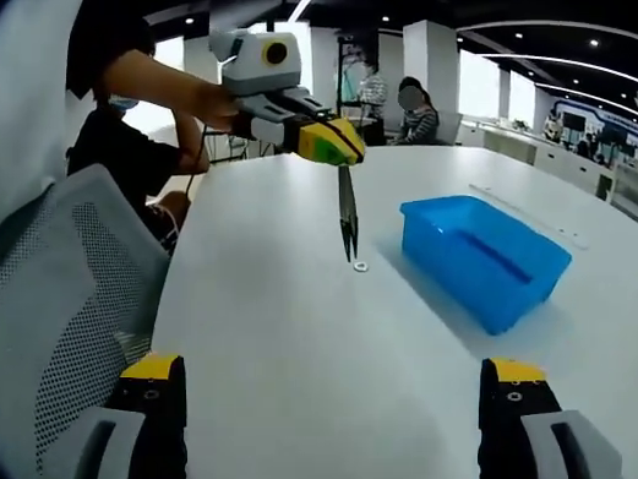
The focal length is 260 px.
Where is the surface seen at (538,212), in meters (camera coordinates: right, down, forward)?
(0.425, -0.056, 0.369)

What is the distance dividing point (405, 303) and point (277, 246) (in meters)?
0.164

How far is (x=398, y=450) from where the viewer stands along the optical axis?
4.16 inches

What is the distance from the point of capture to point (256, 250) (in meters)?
0.303

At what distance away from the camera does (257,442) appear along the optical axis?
115 mm

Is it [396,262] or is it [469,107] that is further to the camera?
[469,107]

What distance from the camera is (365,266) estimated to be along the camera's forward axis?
26.4 centimetres

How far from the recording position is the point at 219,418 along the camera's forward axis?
12.8 centimetres

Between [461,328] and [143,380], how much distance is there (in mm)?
215

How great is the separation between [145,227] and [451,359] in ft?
1.166

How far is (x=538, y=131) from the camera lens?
397.6 cm

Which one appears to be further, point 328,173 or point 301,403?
point 328,173

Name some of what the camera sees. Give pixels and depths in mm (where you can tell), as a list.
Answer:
- washer (359, 266): 265 mm
- tweezers (347, 210)
- mesh chair (53, 313)

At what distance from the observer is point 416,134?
1913mm

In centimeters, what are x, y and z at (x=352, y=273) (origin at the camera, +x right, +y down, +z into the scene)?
(3.3, 3.4, 25.6)

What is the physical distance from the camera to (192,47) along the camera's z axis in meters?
3.107

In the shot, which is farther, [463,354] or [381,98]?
[381,98]

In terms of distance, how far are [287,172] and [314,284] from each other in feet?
1.382
